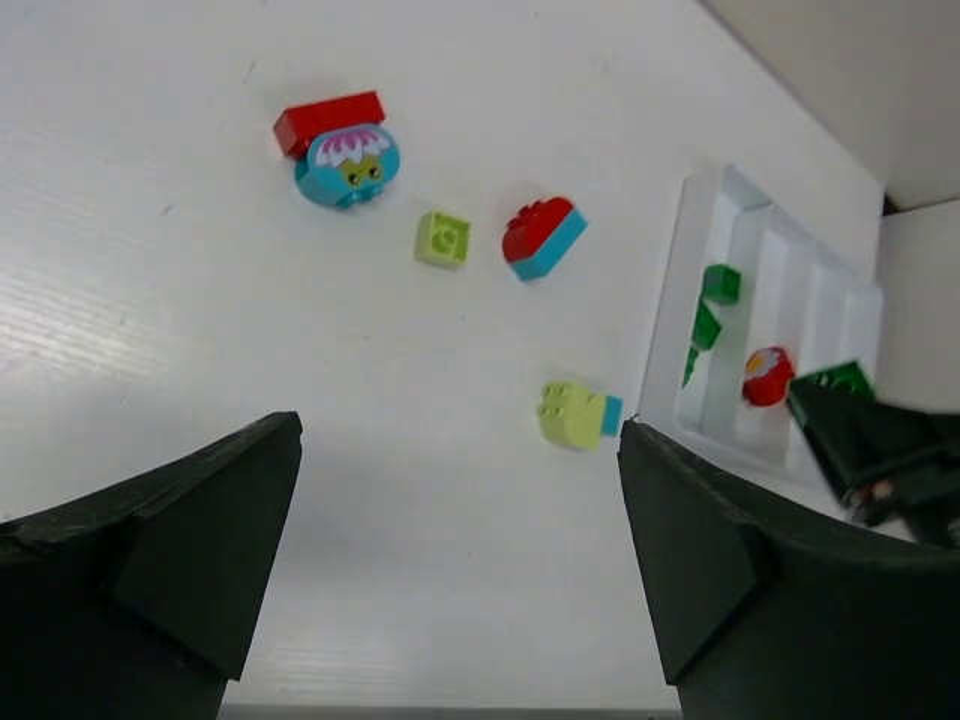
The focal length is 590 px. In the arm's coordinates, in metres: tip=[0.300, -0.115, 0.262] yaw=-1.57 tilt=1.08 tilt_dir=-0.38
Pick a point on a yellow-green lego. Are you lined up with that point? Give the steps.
Yellow-green lego: at (441, 233)
Spot straight below the gripper: (239, 417)
Error right in the image ≈ 0.123 m
Error up in the image ≈ 0.129 m
Image right, in the arm's axes = (cos(yaw), sin(yaw)) = (cos(-1.57), sin(-1.57)) = (0.001, -1.000)
Image up, in the arm's axes = (-sin(yaw), cos(yaw)) = (1.000, 0.001)
Move = error right × image right + error up × image up = 0.123 × (0.001, -1.000) + 0.129 × (1.000, 0.001) = (0.129, -0.123) m
Goal = tip + move = (0.300, -0.115) + (0.129, -0.123) = (0.429, -0.238) m
Distance to move = √(0.129² + (-0.123)²) = 0.178 m
Lined up (within 0.02 m)? 0.178 ≥ 0.02, so no
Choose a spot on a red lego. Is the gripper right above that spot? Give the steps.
Red lego: at (297, 123)
Spot straight below the gripper: (239, 417)
Error right in the image ≈ 0.019 m
Error up in the image ≈ 0.176 m
Image right, in the arm's axes = (cos(yaw), sin(yaw)) = (cos(-1.57), sin(-1.57)) = (0.001, -1.000)
Image up, in the arm's axes = (-sin(yaw), cos(yaw)) = (1.000, 0.001)
Move = error right × image right + error up × image up = 0.019 × (0.001, -1.000) + 0.176 × (1.000, 0.001) = (0.176, -0.019) m
Goal = tip + move = (0.300, -0.115) + (0.176, -0.019) = (0.476, -0.134) m
Distance to move = √(0.176² + (-0.019)²) = 0.177 m
Lined up (within 0.02 m)? 0.177 ≥ 0.02, so no
